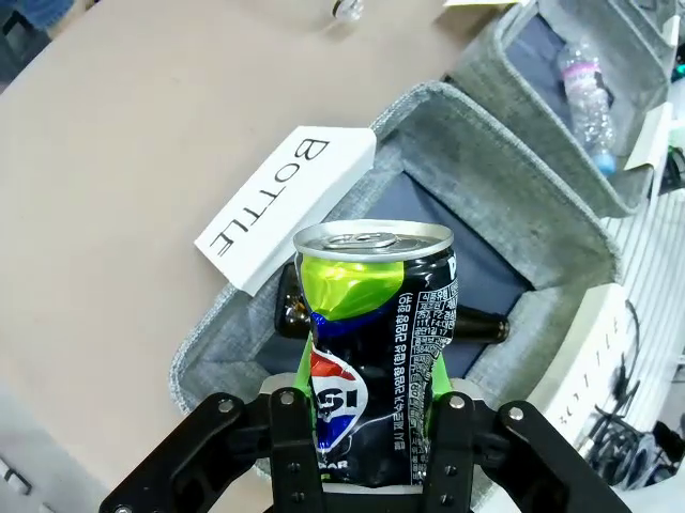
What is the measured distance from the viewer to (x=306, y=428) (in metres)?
0.096

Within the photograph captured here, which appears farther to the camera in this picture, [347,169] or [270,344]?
[270,344]

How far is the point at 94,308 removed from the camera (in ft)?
0.922

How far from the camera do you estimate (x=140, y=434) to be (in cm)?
27.8

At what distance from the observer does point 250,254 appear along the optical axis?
0.228m

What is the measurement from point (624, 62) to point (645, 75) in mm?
36

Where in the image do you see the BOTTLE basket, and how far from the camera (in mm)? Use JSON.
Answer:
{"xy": [450, 140], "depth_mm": 305}

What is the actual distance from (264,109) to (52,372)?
0.306 m

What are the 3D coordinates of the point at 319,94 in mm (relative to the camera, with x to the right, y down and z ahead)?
(-21, -155, 336)

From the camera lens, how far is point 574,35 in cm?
40.1

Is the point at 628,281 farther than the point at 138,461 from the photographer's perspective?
Yes

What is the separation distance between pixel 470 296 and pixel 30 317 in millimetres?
405

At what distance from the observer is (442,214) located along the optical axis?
342 millimetres

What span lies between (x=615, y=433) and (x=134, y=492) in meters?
0.696

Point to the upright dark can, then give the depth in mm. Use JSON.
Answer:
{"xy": [407, 322], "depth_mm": 106}

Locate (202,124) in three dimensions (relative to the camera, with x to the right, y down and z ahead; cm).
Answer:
(-12.4, -12.2, 31.4)

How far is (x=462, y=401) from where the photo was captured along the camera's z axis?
105 millimetres

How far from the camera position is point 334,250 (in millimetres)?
110

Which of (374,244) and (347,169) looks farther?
(347,169)
